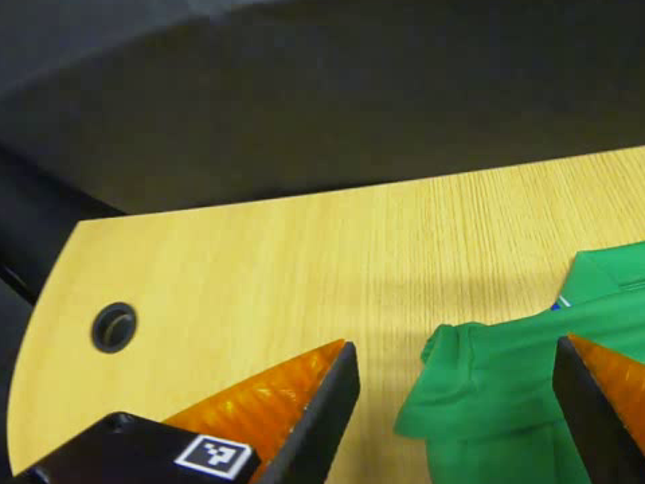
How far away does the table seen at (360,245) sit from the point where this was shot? approximately 30.6 cm
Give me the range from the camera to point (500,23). approximately 19.8 cm
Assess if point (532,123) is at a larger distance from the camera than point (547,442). yes
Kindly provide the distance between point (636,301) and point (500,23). approximately 20.2 cm
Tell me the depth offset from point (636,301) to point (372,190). approximately 13.7 cm
